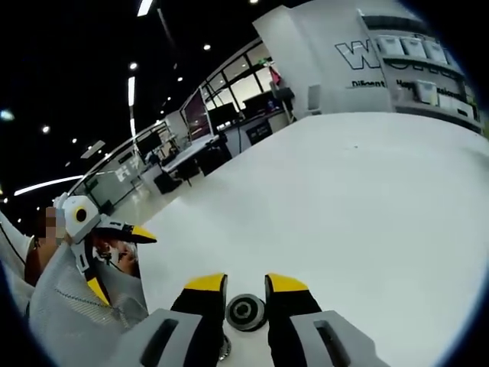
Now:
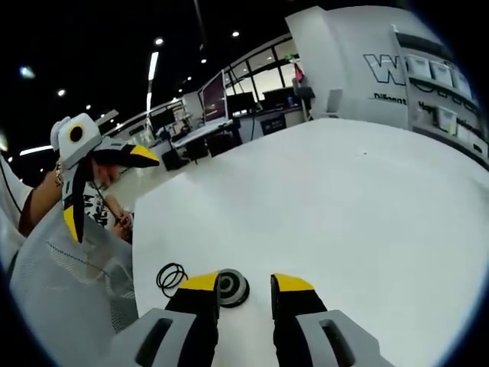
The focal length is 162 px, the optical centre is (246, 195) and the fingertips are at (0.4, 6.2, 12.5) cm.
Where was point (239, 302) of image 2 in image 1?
[257, 327]
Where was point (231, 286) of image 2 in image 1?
[249, 312]
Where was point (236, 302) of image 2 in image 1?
[254, 327]
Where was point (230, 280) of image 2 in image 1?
[247, 305]
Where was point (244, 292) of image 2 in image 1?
[262, 317]
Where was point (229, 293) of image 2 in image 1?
[247, 319]
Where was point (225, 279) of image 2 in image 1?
[243, 305]
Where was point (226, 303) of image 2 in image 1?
[245, 328]
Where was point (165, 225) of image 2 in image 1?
[170, 255]
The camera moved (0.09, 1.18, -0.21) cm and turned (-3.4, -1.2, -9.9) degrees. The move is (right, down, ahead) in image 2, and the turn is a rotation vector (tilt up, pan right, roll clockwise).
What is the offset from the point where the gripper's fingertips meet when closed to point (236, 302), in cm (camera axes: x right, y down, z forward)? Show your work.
In image 1: (254, 327)
Lens distortion: too large to triangulate
Depth ≈ 13.4 cm
Right of the camera ≈ -1.0 cm
Down from the camera ≈ 10.6 cm
From the fingertips = (right, down, depth) - fingertips = (-1.0, 10.6, 13.4) - (0.4, 6.2, 12.5) = (-1.4, 4.4, 0.9) cm
Between the fingers? no
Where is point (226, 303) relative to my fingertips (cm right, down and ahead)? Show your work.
In image 1: (245, 328)
Lens distortion: too large to triangulate
Depth ≈ 13.1 cm
Right of the camera ≈ -1.9 cm
Down from the camera ≈ 10.5 cm
From the fingertips = (right, down, depth) - fingertips = (-1.9, 10.5, 13.1) - (0.4, 6.2, 12.5) = (-2.3, 4.3, 0.6) cm
Between the fingers? no
